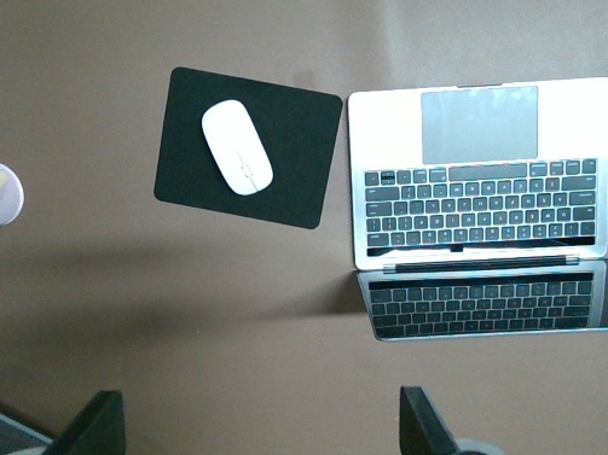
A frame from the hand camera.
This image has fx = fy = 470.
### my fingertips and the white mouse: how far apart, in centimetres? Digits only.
40.9

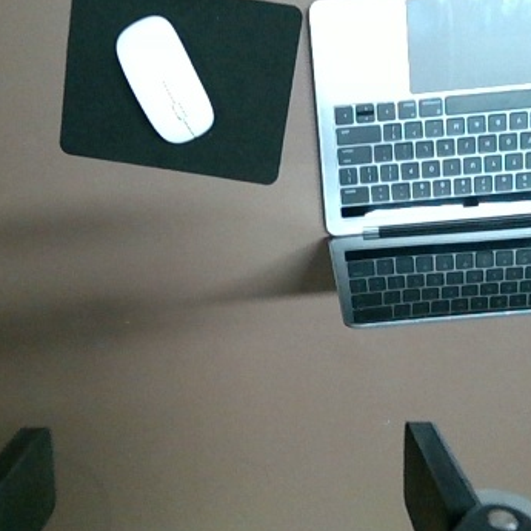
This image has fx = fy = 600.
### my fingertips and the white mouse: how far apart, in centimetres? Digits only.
40.8

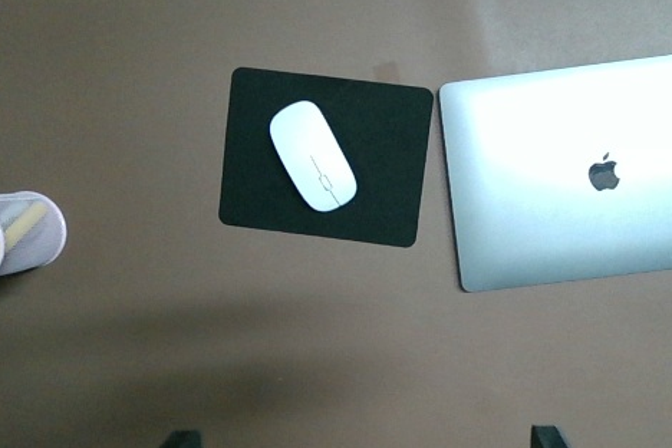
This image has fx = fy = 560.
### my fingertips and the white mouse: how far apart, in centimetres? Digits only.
41.6

